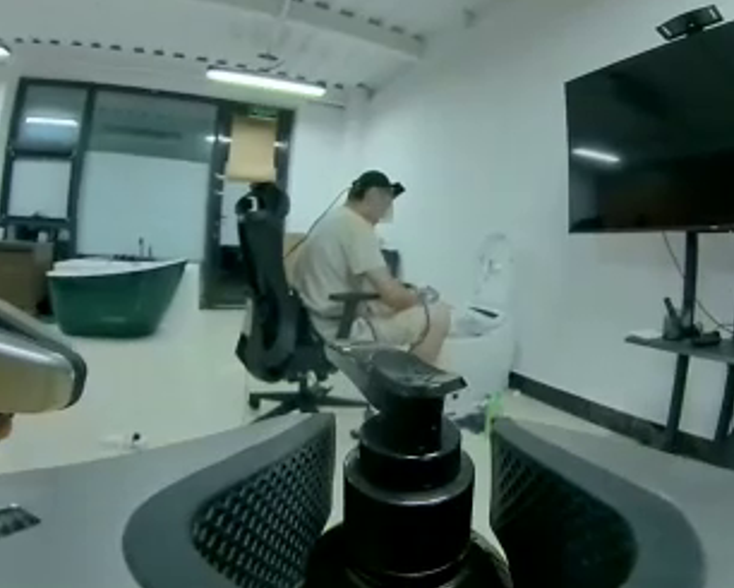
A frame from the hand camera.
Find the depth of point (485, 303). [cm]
300.9 centimeters.
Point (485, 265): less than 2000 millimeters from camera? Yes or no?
No.
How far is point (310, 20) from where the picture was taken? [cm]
324.5 centimeters.
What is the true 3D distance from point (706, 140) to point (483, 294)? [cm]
210.8 centimeters.
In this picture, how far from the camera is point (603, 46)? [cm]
184.9 centimeters.
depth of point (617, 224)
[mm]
1515 millimeters.
